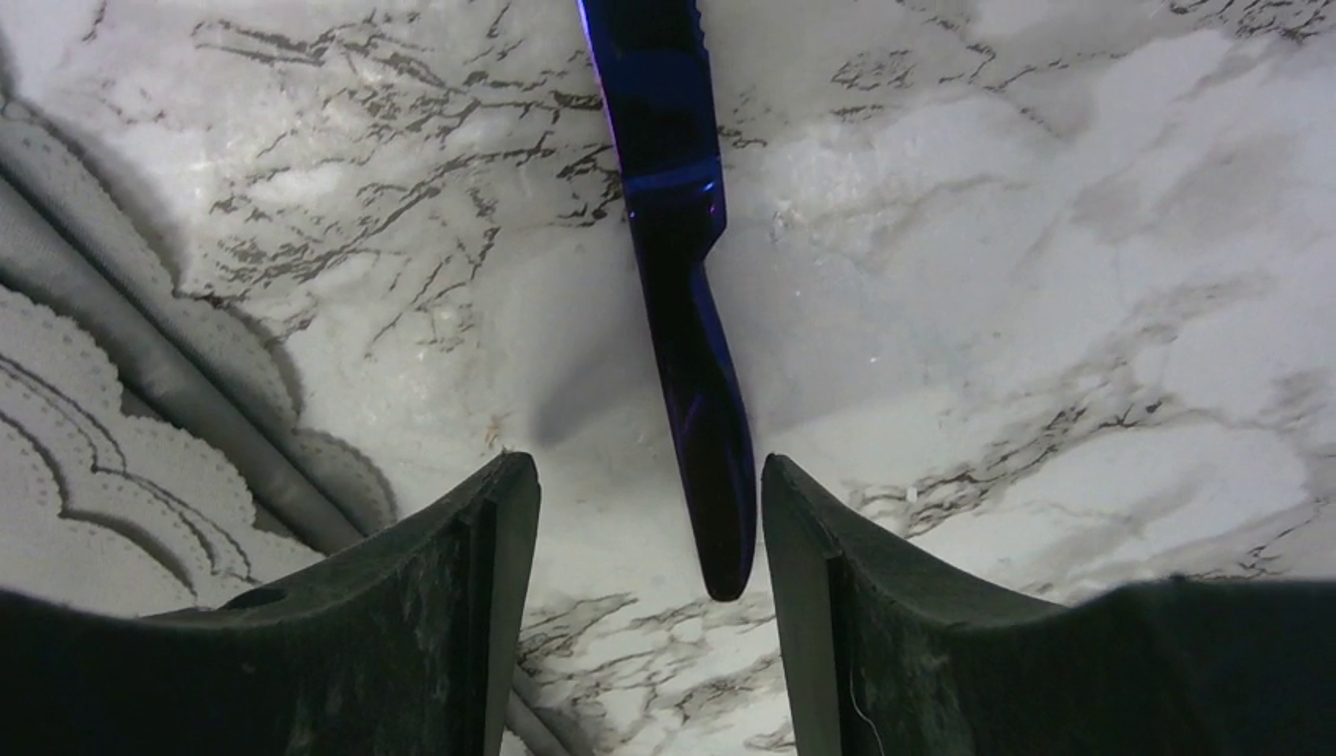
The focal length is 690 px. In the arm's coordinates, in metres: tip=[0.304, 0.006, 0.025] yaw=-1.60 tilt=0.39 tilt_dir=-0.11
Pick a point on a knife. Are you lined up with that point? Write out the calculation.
Knife: at (646, 43)
Going straight down, the gripper lands at: (648, 437)
Offset right in the image ≈ 0.003 m
Offset up in the image ≈ 0.083 m
Image right, in the arm's axes = (cos(yaw), sin(yaw)) = (cos(-1.60), sin(-1.60)) = (-0.029, -1.000)
Image up, in the arm's axes = (-sin(yaw), cos(yaw)) = (1.000, -0.029)
Move = offset right * image right + offset up * image up = 0.003 * (-0.029, -1.000) + 0.083 * (1.000, -0.029) = (0.083, -0.005) m
Goal = tip + move = (0.304, 0.006) + (0.083, -0.005) = (0.387, 0.001) m
Distance to move = sqrt(0.083^2 + (-0.005)^2) = 0.083 m
Lined up (within 0.02 m)? 0.083 >= 0.02, so no
